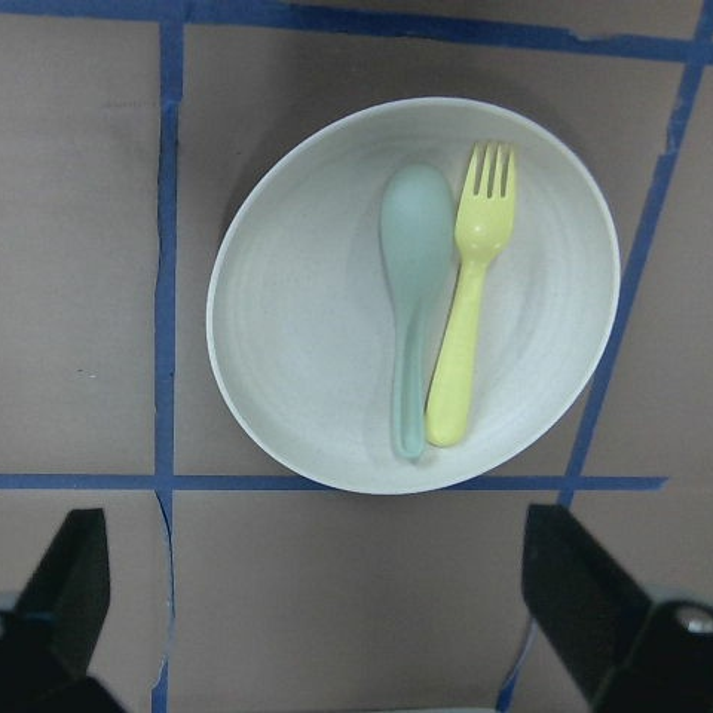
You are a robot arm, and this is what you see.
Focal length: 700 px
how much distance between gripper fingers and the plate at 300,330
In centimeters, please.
20.1
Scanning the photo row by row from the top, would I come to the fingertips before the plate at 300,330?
no
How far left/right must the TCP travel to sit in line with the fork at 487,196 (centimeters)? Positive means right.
8.5
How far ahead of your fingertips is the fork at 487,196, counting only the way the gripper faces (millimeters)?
176
